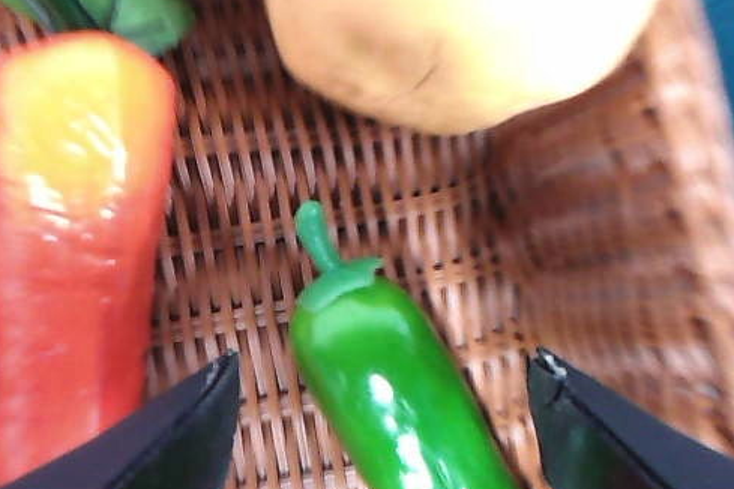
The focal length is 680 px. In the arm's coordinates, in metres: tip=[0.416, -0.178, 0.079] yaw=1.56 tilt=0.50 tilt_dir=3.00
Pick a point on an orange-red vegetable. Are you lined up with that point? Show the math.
Orange-red vegetable: at (68, 236)
Where the gripper would land: (383, 389)
Offset right in the picture ≈ -0.065 m
Offset up in the picture ≈ 0.032 m
Picture right, in the arm's axes = (cos(yaw), sin(yaw)) = (cos(1.56), sin(1.56)) = (0.011, 1.000)
Picture up, in the arm's axes = (-sin(yaw), cos(yaw)) = (-1.000, 0.011)
Move = offset right * picture right + offset up * picture up = -0.065 * (0.011, 1.000) + 0.032 * (-1.000, 0.011) = (-0.033, -0.065) m
Target = tip + move = (0.416, -0.178) + (-0.033, -0.065) = (0.383, -0.243) m
Length of the move = sqrt((-0.033)^2 + (-0.065)^2) = 0.073 m
Lined up (within 0.02 m)? 0.073 >= 0.02, so no
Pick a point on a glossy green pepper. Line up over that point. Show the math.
Glossy green pepper: at (413, 431)
Where the gripper would land: (383, 389)
Offset right in the picture ≈ 0.007 m
Offset up in the picture ≈ -0.009 m
Picture right, in the arm's axes = (cos(yaw), sin(yaw)) = (cos(1.56), sin(1.56)) = (0.011, 1.000)
Picture up, in the arm's axes = (-sin(yaw), cos(yaw)) = (-1.000, 0.011)
Move = offset right * picture right + offset up * picture up = 0.007 * (0.011, 1.000) + (-0.009) * (-1.000, 0.011) = (0.009, 0.007) m
Target = tip + move = (0.416, -0.178) + (0.009, 0.007) = (0.425, -0.171) m
Length of the move = sqrt(0.009^2 + 0.007^2) = 0.011 m
Lined up to begin with (within 0.02 m)? 0.011 < 0.02, so yes
